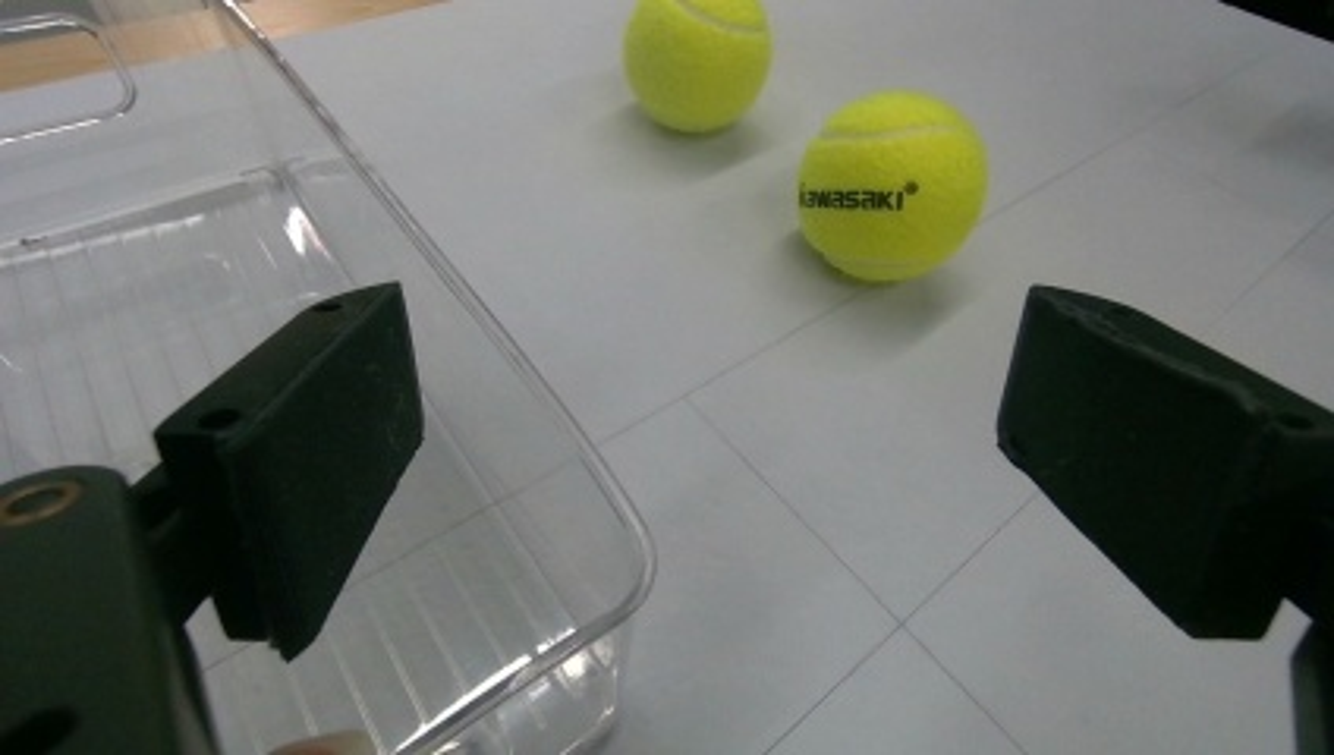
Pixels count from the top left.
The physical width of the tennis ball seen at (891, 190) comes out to 6.1 centimetres.
